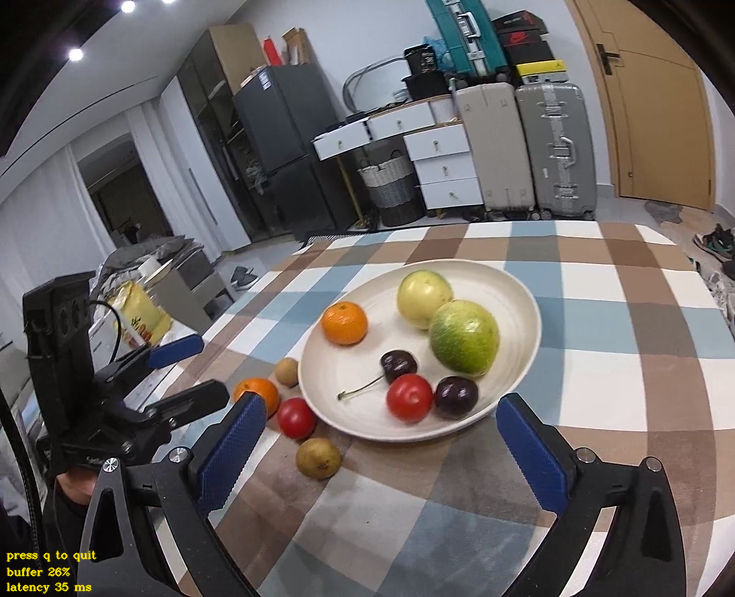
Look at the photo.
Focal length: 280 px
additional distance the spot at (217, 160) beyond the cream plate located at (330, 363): 2.16 meters
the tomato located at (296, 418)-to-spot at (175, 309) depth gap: 0.94 meters
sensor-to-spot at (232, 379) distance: 0.31 meters
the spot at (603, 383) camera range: 0.15 meters
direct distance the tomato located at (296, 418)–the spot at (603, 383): 0.23 meters
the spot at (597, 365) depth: 0.17 meters
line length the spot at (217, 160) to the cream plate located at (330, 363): 3.34 meters
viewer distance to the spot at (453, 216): 1.77 meters
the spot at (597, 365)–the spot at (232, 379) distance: 0.38 meters
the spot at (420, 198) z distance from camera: 1.89 meters
